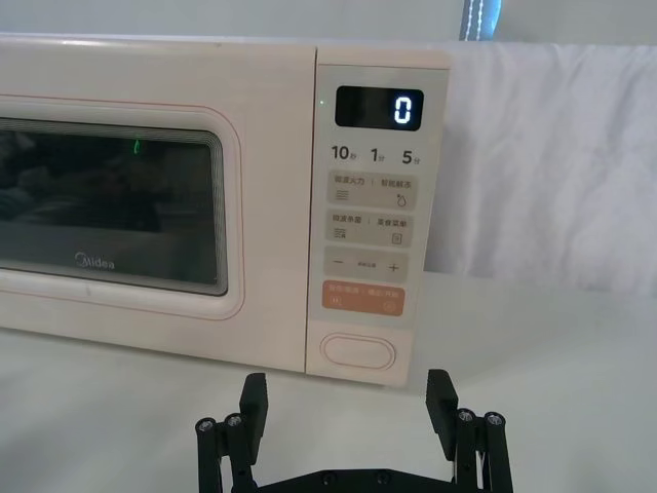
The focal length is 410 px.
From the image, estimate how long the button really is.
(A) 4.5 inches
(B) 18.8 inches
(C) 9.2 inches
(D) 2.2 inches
D
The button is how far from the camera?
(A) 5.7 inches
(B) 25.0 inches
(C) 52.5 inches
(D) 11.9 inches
D
